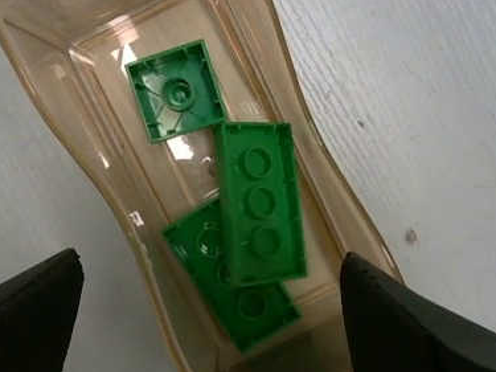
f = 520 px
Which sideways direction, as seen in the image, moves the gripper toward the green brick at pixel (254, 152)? Right
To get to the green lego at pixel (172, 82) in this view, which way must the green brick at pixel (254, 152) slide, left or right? Left
